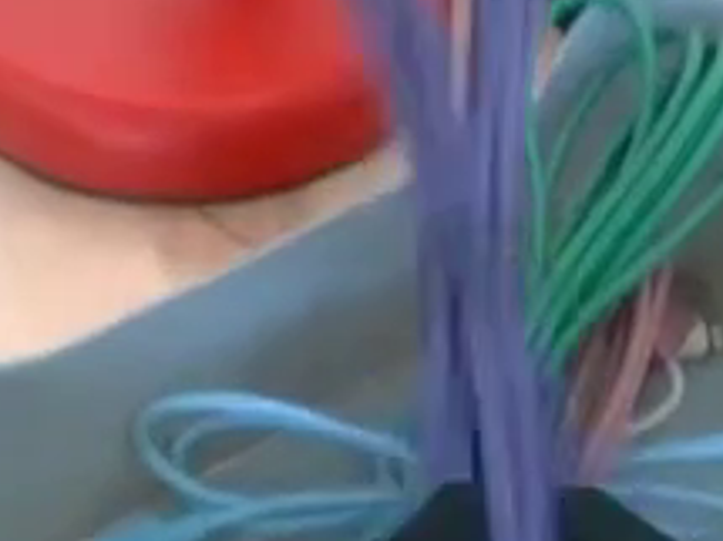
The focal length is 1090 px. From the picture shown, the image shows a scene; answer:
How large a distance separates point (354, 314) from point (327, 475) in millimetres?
35

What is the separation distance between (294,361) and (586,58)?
84 millimetres

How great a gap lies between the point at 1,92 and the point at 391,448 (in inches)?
6.11

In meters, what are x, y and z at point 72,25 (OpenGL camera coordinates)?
(-0.078, 0.066, -0.304)

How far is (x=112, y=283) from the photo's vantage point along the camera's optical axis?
10.96 inches

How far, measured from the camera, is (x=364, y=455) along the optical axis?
226mm

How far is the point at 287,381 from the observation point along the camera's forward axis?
22.2 centimetres

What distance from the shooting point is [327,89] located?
290 mm

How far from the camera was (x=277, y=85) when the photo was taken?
28.9 cm

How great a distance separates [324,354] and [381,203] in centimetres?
3.5

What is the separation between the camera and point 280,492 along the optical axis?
225 mm

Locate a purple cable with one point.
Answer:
[469, 236]

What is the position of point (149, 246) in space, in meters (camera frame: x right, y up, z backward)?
(-0.054, 0.006, -0.287)

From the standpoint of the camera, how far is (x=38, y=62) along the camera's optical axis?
29.4 centimetres

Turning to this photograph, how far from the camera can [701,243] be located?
0.238 meters

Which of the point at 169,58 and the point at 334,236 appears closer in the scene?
the point at 334,236
